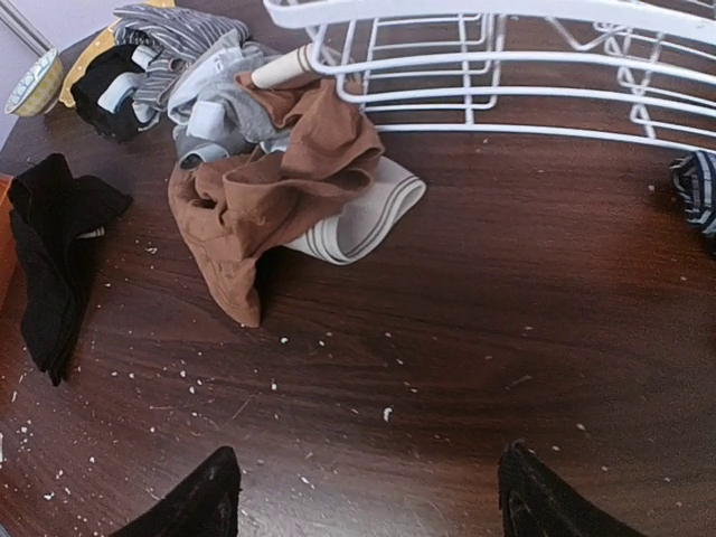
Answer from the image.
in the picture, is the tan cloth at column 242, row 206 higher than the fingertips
yes

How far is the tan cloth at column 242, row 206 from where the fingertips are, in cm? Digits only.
10.2

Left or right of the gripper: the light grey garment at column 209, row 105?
left

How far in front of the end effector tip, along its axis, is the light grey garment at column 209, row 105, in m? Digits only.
0.118

